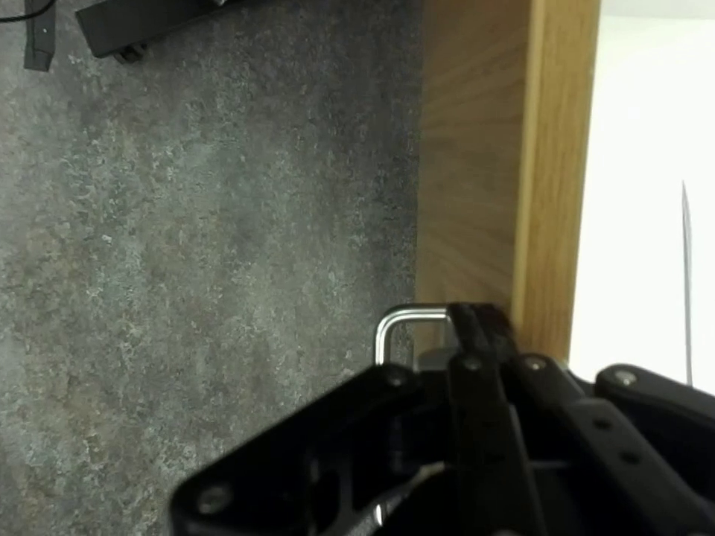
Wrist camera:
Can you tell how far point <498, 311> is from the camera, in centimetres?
About 16.0 cm.

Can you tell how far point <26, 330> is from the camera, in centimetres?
About 100.9 cm.

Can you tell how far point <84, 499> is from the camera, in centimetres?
About 107.3 cm.

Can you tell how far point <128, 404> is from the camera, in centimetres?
About 104.5 cm.

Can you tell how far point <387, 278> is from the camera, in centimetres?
About 102.7 cm.

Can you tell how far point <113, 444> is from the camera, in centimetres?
About 105.7 cm.

